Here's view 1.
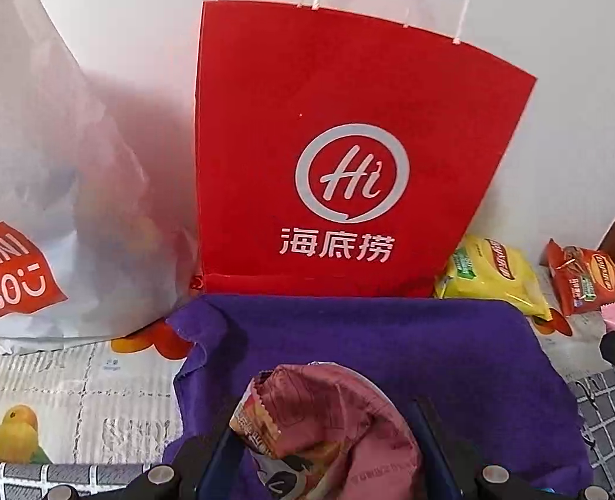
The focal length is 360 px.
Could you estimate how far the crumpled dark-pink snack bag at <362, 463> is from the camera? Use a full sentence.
The depth of the crumpled dark-pink snack bag at <362, 463> is 77 mm.
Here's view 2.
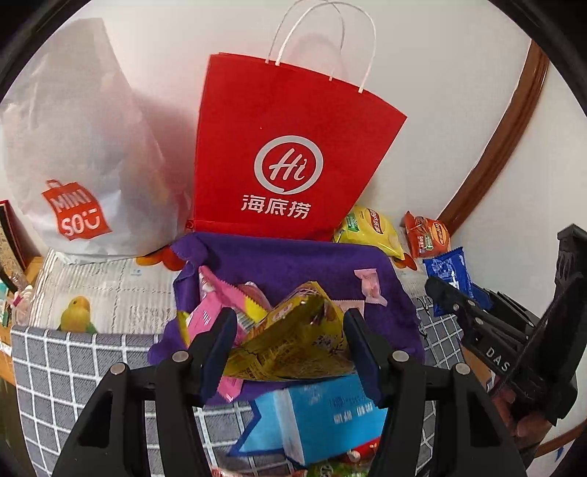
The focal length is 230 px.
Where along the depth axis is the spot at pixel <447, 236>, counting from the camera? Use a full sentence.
The spot at pixel <447, 236> lies at roughly 538 mm from the camera.
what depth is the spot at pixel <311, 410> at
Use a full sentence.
The depth of the spot at pixel <311, 410> is 179 mm.
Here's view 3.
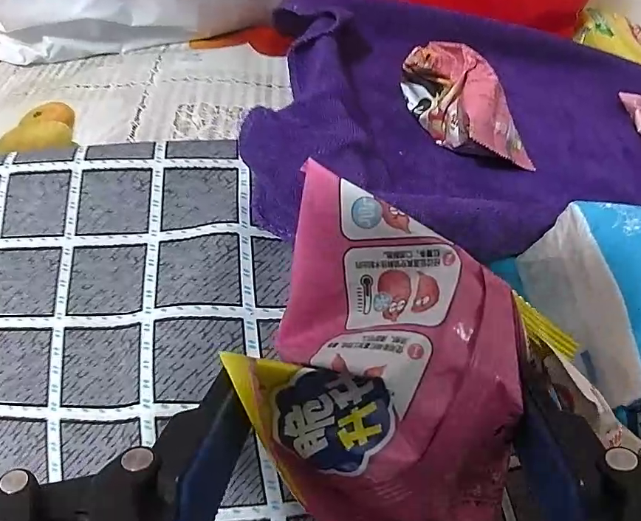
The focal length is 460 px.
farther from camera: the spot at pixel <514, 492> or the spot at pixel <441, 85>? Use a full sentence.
When the spot at pixel <514, 492> and the spot at pixel <441, 85> are compared by camera distance, the farther is the spot at pixel <441, 85>.
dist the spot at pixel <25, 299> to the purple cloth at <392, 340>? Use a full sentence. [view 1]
In the real scene, the spot at pixel <25, 299> and the purple cloth at <392, 340> are separated by 330 mm, point to point.
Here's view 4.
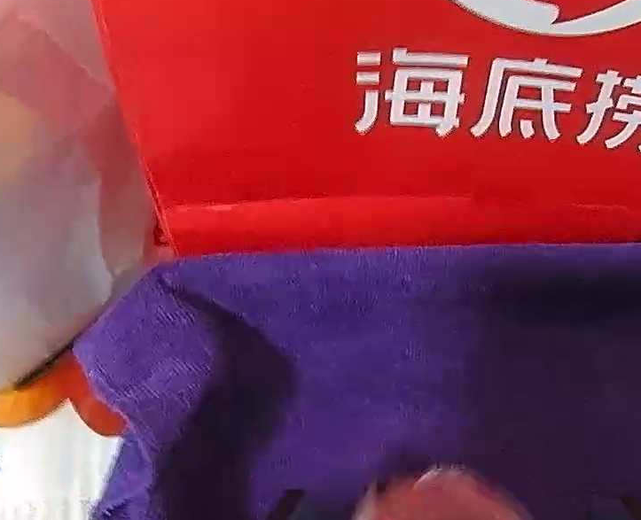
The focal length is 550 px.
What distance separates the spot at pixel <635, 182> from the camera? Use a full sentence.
From the viewpoint of this photo, the spot at pixel <635, 182> is 159 mm away.
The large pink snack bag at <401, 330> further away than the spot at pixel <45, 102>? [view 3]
No.
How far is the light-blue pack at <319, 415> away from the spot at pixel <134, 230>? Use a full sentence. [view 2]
A straight line from the light-blue pack at <319, 415> to the spot at pixel <134, 230> would be 296 mm long.
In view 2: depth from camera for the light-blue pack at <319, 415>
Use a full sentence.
Relative to the camera, the light-blue pack at <319, 415> sits at a depth of 177 mm.
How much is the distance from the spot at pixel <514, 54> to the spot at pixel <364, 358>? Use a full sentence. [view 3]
The real-world distance between the spot at pixel <514, 54> and the spot at pixel <364, 358> is approximately 328 mm.
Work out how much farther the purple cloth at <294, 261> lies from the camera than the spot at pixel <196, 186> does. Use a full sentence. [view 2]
The range offset of the purple cloth at <294, 261> beyond the spot at pixel <196, 186> is 104 mm.
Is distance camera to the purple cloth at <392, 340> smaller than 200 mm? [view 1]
No.
